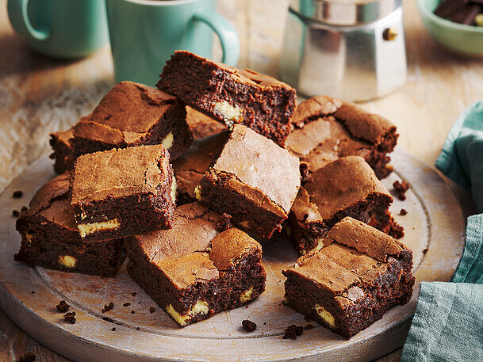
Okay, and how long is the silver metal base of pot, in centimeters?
9.4 cm

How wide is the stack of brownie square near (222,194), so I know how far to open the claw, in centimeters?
21.8 cm

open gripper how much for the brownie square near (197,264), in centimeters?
7.1 cm

